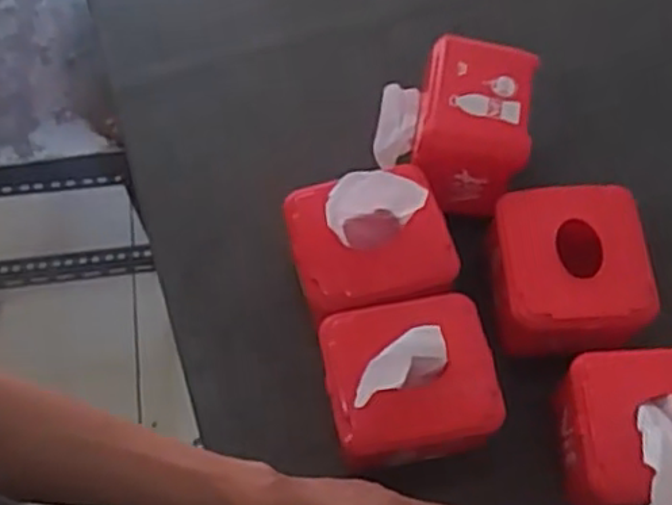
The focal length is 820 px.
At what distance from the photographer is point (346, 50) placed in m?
0.87

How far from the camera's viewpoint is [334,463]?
649 mm

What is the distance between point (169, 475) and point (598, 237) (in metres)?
0.39

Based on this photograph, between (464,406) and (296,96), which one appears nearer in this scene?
(464,406)

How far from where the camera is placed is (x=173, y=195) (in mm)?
829

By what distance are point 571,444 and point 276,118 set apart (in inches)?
17.44

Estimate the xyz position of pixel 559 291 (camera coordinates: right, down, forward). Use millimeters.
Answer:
(176, 33, 662)

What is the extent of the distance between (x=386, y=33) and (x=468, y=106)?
201mm

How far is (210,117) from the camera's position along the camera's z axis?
0.86 meters

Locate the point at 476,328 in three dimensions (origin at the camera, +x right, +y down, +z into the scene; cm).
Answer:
(10.8, 6.0, 64.1)

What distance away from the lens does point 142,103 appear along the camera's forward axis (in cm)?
85.1

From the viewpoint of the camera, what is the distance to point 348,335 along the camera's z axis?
2.093ft

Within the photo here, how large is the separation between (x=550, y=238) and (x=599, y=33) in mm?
310

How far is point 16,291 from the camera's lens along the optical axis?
1504 millimetres

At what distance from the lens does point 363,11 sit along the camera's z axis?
0.89 metres

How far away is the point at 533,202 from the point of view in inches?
27.31

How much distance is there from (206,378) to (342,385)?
0.454ft

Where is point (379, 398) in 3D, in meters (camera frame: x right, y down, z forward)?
(0.032, 0.112, 0.622)

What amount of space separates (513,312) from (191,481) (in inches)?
11.82
